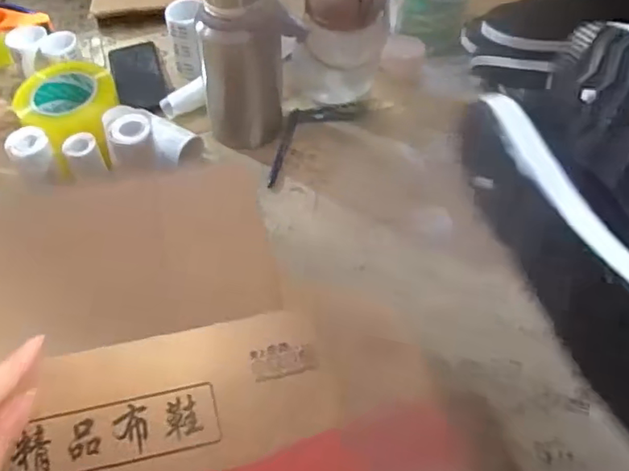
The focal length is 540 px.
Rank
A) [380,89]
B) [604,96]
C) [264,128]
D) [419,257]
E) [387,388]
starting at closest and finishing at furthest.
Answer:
[604,96] → [387,388] → [419,257] → [264,128] → [380,89]

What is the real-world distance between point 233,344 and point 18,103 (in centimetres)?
47.6

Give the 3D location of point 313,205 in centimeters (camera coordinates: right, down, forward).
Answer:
(-0.6, -3.7, 64.6)

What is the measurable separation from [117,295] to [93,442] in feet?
0.582

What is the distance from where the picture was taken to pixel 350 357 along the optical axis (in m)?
0.537

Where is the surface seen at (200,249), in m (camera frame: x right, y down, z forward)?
(-0.109, 0.013, 0.501)

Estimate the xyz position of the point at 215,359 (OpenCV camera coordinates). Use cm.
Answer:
(-6.4, 7.6, 33.9)

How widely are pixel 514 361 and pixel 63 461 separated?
0.403 m

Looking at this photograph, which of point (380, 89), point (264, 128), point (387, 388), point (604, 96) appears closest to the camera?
point (604, 96)

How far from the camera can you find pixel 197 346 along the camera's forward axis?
33.5 centimetres

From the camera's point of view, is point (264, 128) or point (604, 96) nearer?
point (604, 96)

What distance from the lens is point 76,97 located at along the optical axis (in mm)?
676

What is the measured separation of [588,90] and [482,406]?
310 millimetres

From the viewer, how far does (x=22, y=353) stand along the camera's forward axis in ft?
0.951

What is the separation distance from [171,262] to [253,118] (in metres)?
0.262

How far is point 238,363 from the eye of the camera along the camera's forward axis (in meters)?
0.345

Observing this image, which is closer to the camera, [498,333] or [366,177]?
[498,333]

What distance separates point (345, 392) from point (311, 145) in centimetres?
30.5

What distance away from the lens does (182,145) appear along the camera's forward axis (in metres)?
0.621

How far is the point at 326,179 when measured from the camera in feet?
2.180

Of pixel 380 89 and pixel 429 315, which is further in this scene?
pixel 380 89

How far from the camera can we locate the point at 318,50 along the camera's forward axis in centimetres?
65.9

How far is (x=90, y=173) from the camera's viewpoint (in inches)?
22.51
